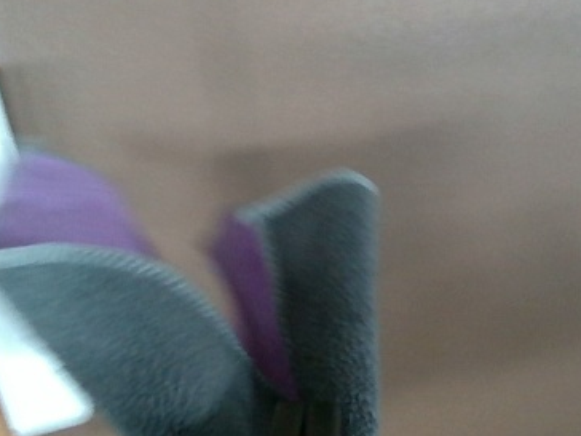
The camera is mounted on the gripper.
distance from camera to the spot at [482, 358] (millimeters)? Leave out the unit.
497
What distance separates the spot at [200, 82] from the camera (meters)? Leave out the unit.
0.41
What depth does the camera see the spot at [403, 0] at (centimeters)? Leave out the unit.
42
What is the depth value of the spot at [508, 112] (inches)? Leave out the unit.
18
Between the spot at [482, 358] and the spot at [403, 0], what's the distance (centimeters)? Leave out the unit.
29
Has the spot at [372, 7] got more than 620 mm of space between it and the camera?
no
